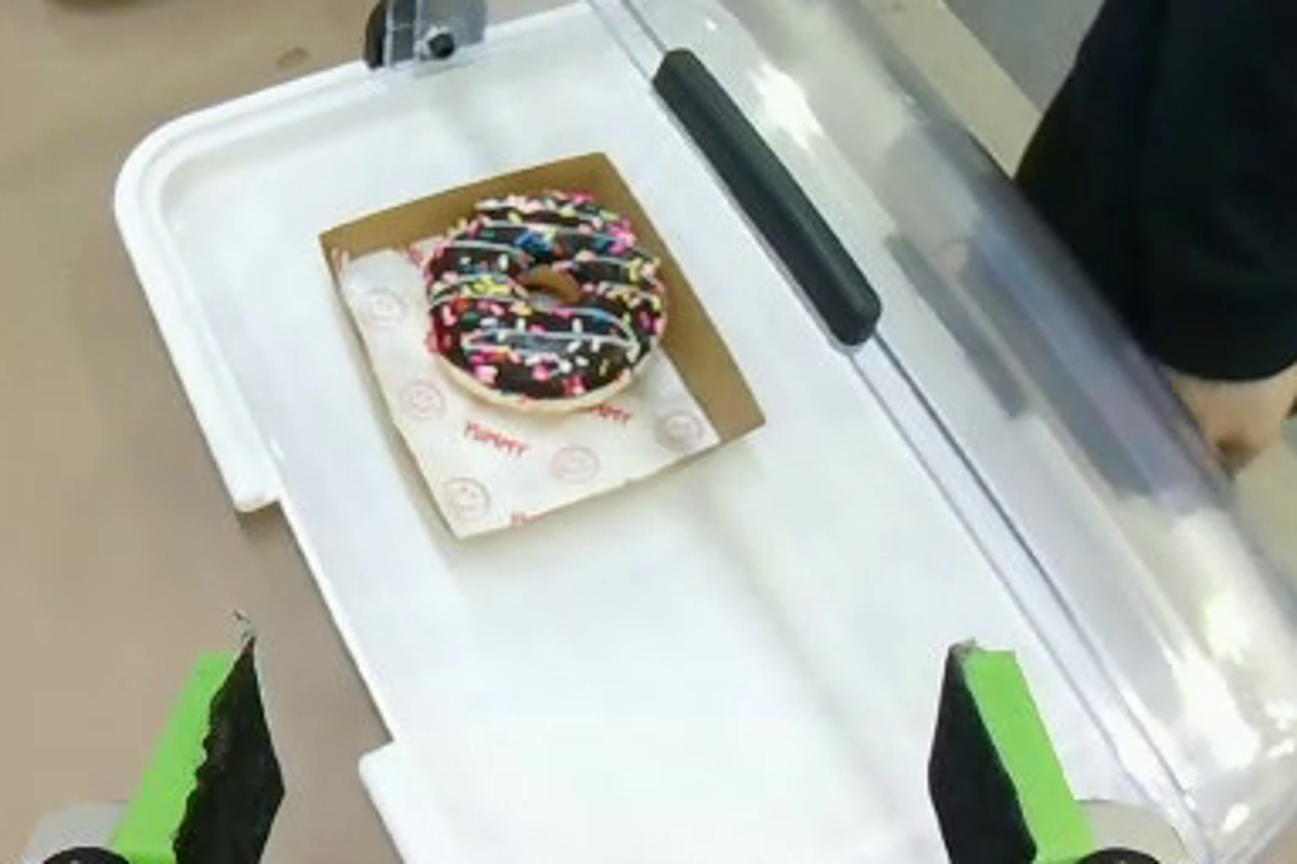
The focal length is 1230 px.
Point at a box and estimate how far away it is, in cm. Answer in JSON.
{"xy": [692, 343], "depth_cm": 47.6}
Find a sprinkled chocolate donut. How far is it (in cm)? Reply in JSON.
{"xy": [543, 293], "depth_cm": 46.7}
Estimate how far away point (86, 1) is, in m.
0.569
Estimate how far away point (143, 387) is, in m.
0.468
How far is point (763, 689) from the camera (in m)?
0.432
